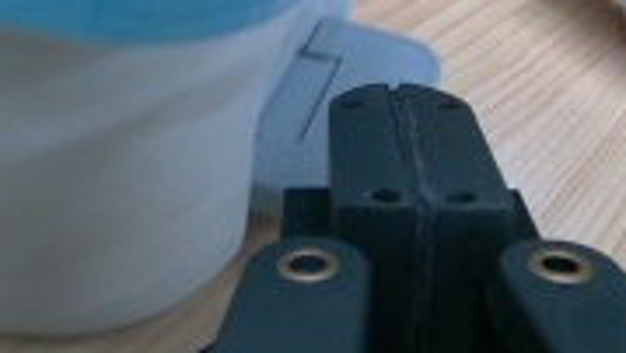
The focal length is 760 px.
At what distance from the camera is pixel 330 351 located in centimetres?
6.3

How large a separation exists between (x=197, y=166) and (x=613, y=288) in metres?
0.095

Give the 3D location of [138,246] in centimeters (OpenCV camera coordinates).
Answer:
(-3.6, 1.4, 15.8)

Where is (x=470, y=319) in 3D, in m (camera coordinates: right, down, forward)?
(0.018, 0.016, 0.085)

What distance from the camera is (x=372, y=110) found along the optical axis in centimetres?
10.6

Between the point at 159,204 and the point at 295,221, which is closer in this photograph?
the point at 295,221

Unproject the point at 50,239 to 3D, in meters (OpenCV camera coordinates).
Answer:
(-0.050, 0.012, 0.149)

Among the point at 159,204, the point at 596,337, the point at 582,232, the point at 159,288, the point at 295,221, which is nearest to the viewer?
the point at 596,337

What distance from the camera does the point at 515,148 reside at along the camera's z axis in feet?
0.765

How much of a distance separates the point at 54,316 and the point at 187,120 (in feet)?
0.204

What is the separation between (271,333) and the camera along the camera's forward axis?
0.066 m

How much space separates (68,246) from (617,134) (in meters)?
0.175

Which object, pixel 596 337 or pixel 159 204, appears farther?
pixel 159 204

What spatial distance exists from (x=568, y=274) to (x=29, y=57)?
0.082 m

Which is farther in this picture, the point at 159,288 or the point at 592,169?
the point at 592,169

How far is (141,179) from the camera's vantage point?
0.143 m

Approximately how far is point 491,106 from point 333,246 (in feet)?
0.586

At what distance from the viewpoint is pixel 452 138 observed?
97mm

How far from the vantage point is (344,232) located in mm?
83

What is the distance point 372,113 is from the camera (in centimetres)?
10.5

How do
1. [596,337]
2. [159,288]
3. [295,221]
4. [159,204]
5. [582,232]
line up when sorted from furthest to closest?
[582,232] > [159,288] > [159,204] > [295,221] > [596,337]

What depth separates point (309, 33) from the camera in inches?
8.35
